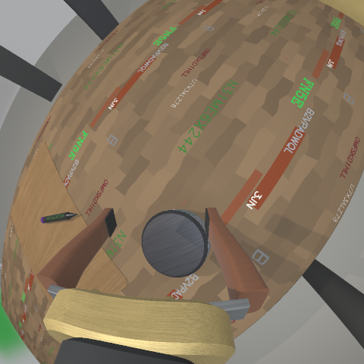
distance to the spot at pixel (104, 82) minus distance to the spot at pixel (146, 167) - 5.4 cm
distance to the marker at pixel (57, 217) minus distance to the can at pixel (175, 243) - 8.9 cm
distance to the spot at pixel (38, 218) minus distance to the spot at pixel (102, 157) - 4.4 cm
